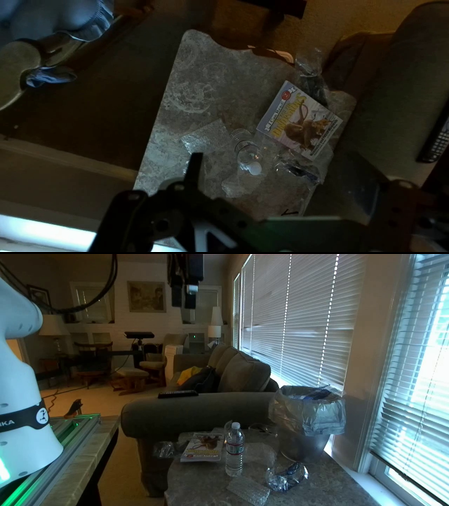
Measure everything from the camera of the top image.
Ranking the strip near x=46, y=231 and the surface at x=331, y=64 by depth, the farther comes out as the surface at x=331, y=64.
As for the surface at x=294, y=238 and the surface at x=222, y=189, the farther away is the surface at x=222, y=189.
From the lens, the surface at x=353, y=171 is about 6 in away.
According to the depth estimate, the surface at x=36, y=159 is 47 in from the camera.
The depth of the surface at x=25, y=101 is 46 in.
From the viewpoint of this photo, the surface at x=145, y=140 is 51 in away.
